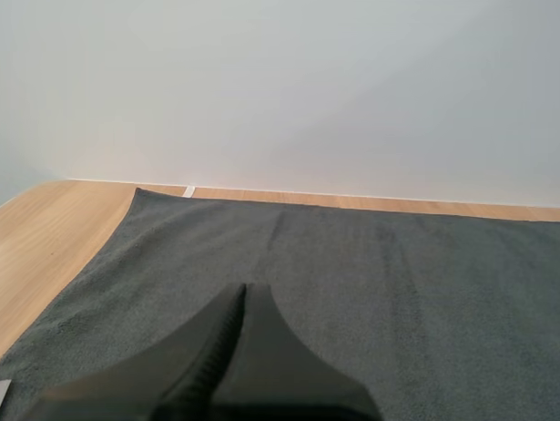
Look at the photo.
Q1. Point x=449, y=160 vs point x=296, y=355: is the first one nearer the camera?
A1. no

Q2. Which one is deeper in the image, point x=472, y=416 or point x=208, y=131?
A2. point x=208, y=131

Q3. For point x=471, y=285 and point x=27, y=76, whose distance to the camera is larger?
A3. point x=27, y=76

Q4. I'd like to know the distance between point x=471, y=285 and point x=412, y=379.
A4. roughly 136 mm

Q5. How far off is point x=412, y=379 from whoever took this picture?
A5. roughly 247 mm

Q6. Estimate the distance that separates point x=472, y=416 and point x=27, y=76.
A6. roughly 563 mm

